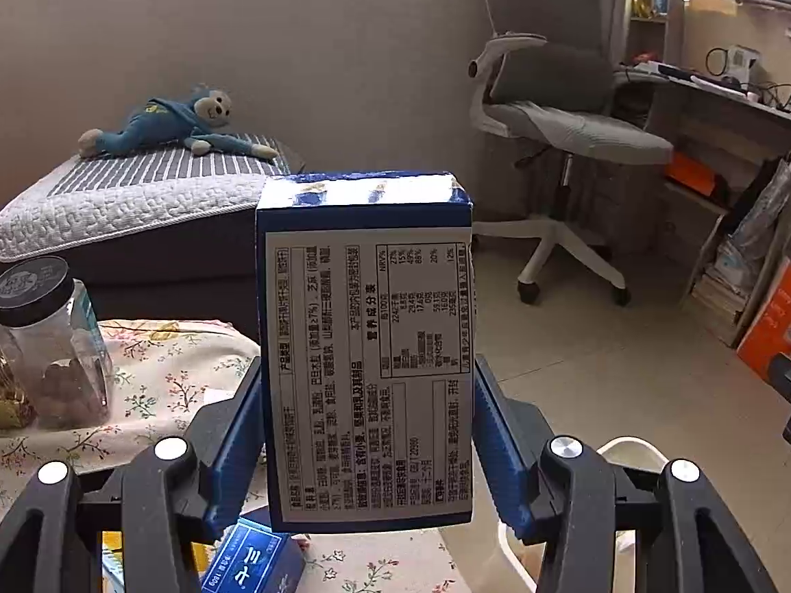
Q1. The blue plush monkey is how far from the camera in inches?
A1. 33.1

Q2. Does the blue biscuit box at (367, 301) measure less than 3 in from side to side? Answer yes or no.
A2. Yes

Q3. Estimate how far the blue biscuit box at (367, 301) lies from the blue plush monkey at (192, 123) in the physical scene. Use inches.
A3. 35.1

